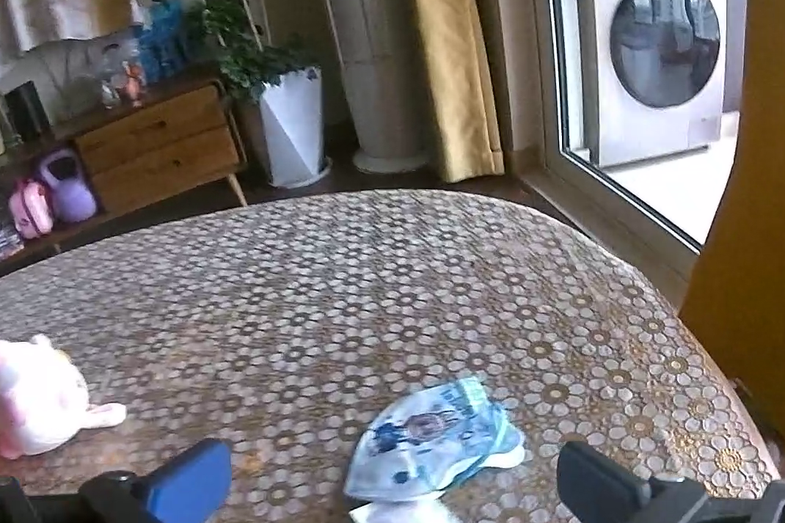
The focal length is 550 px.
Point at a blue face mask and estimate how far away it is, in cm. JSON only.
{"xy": [438, 436], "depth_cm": 34.8}
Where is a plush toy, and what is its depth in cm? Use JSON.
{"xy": [42, 406], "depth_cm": 35.8}
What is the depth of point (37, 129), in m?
1.60
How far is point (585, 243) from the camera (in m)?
0.50
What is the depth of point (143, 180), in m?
1.62
